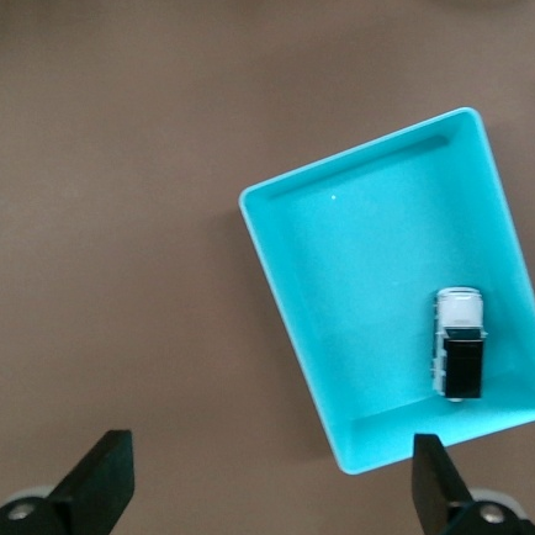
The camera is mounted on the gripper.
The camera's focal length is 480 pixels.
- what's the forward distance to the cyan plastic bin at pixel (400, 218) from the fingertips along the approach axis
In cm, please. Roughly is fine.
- It's 41 centimetres.
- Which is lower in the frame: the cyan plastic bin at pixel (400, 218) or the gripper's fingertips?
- In the frame, the gripper's fingertips appear lower than the cyan plastic bin at pixel (400, 218).
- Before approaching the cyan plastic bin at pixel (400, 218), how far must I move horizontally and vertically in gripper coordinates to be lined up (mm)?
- The sideways and vertical offset from the gripper's axis to the cyan plastic bin at pixel (400, 218) is 122 millimetres right and 74 millimetres up.
